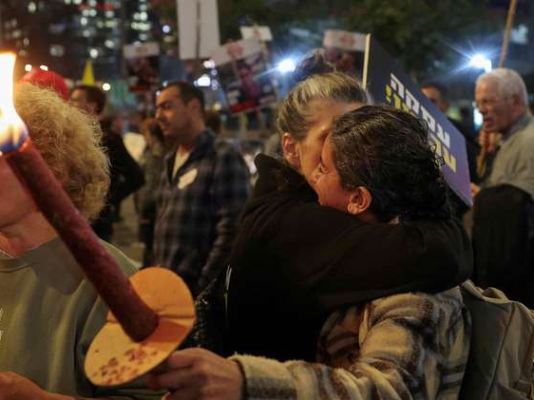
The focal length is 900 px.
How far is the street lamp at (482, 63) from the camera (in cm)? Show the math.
Edge pixels: (469, 59), (492, 65)
True size ≈ 20.7 cm
Apparent size = √((492 - 469)² + (65 - 59)²) = 24 px
Depth = focal length × true size / apparent size = 900 × 20.7 / 24 = 776.2 cm
